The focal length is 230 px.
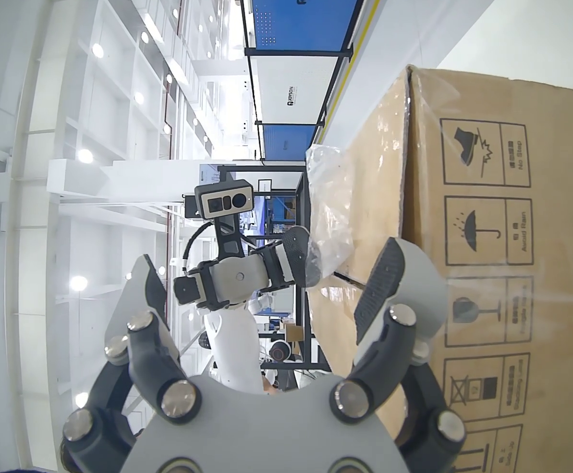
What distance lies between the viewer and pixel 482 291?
10.7cm

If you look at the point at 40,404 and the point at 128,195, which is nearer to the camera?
the point at 40,404

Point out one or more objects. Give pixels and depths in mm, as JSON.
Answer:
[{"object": "box", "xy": [485, 227], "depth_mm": 107}]

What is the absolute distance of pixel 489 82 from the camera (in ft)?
0.352

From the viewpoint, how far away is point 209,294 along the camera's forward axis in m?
0.222

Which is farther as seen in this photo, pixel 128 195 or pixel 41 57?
pixel 128 195

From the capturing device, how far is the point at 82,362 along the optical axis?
3231 millimetres

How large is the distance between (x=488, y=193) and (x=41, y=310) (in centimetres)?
399.7

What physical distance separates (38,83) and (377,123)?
4.173m

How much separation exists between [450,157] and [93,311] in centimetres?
470.5

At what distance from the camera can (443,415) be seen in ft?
0.209

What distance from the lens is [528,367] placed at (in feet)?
0.350

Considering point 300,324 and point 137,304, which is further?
point 300,324

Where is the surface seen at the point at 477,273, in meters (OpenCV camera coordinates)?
(0.088, 0.017, 0.107)

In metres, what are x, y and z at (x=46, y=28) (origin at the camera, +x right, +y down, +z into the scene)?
(-3.006, -2.596, 2.328)

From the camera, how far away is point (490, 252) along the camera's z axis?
10.7 cm

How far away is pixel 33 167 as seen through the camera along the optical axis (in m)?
2.441

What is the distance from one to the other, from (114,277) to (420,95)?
4.896 metres
